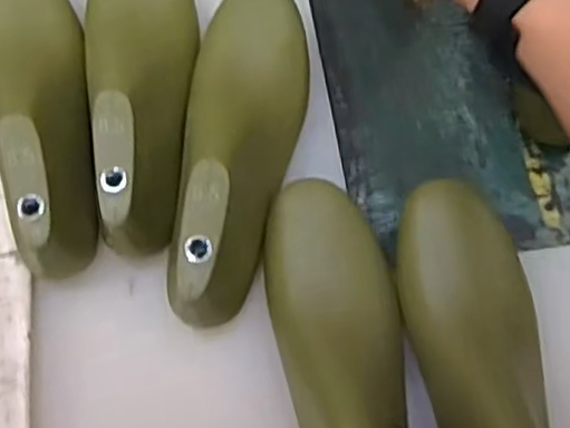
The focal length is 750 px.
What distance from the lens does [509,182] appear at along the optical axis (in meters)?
0.600

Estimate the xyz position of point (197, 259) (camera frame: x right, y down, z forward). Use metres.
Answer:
(-0.052, 0.027, 0.449)

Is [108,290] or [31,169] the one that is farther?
[108,290]

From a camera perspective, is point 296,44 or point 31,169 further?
point 296,44

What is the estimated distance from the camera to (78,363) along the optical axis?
51.4cm

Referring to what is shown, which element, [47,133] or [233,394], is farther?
[233,394]

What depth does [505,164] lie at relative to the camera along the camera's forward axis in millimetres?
606

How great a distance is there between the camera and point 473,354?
18.39 inches

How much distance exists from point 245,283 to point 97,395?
0.127 metres

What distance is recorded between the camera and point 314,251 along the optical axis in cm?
49.5

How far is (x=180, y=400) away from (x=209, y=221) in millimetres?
147

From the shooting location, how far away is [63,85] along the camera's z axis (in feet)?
1.671

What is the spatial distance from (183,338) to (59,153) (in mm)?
156

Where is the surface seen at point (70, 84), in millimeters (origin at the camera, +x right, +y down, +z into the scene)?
(-152, -92, 517)

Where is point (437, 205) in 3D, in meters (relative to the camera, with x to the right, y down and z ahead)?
(0.102, -0.006, 0.515)

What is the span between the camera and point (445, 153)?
1.975ft

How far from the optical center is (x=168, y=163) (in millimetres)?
520

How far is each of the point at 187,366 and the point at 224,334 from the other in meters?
0.033

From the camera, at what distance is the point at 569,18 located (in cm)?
38.8

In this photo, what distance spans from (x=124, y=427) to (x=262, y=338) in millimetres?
112

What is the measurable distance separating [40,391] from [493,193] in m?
0.363
